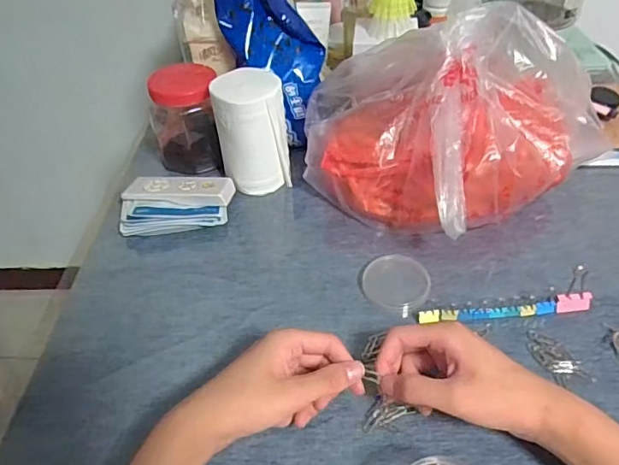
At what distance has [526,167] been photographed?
1.746 ft

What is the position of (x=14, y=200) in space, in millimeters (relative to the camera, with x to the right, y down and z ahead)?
(-923, -100, 1576)

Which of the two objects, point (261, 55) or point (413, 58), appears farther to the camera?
point (261, 55)

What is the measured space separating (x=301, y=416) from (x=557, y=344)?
24.8 cm

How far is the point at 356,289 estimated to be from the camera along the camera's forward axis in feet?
1.72

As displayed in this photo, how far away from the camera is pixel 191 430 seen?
355 millimetres

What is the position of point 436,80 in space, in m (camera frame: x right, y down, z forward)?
(0.131, -0.156, 0.519)

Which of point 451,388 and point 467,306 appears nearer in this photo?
point 451,388

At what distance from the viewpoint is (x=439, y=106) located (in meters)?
0.51

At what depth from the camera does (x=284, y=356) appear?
39.7cm

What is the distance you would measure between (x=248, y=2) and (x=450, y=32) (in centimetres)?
26.5

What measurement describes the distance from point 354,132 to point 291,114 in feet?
0.43

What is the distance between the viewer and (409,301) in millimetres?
509

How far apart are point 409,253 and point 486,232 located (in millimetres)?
102

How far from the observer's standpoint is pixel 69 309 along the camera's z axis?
1.736ft

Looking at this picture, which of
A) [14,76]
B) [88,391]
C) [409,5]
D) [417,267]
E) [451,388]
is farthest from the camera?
[14,76]

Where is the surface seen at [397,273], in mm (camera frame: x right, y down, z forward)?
(92, 43, 529)

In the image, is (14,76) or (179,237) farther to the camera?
(14,76)

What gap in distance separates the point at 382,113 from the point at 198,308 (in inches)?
11.69

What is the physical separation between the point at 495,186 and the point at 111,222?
0.45 m

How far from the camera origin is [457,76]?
1.680 ft

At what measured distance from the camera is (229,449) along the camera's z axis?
1.341 feet

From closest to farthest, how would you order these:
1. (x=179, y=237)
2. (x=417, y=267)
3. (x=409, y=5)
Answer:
1. (x=417, y=267)
2. (x=179, y=237)
3. (x=409, y=5)
